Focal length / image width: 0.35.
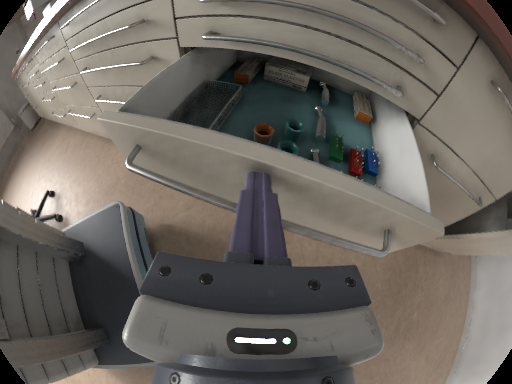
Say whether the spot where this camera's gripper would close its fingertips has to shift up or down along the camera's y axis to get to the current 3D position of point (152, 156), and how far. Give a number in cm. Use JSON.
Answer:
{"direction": "up", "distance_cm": 3.8}

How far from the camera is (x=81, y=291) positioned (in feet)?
1.106

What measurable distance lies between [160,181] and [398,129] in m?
0.407

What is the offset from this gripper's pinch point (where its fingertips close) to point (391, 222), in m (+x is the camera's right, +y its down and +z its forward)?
(0.148, 0.045, -0.008)

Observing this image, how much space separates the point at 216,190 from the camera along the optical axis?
0.244 meters

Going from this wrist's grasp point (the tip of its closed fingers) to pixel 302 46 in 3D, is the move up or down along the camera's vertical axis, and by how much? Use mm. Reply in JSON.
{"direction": "up", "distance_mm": 221}

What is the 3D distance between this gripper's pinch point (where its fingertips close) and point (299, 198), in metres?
0.050

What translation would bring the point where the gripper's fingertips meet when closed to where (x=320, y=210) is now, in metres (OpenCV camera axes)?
(0.070, 0.032, 0.025)

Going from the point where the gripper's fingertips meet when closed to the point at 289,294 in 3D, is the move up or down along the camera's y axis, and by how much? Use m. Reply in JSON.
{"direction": "down", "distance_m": 0.044}

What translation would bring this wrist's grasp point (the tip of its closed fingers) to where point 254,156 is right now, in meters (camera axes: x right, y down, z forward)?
(-0.003, -0.020, -0.013)

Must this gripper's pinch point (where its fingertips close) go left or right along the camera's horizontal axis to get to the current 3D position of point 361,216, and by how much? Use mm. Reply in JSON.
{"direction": "right", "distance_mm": 113}

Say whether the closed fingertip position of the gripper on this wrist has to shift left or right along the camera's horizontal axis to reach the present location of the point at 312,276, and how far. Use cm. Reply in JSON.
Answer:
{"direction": "right", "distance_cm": 1.8}

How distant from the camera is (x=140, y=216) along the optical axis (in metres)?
0.622

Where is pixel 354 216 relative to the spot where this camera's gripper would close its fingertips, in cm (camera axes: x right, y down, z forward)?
(10.7, 3.8, 1.0)

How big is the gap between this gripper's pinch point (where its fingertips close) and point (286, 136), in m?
0.197

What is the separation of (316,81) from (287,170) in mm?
462

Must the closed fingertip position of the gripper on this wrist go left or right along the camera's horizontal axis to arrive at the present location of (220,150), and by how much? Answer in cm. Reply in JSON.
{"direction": "left", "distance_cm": 3.4}

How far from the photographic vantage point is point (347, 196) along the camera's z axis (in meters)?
0.151

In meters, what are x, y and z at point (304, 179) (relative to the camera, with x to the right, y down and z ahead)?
(0.042, -0.011, 0.153)

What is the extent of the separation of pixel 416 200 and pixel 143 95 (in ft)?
1.433
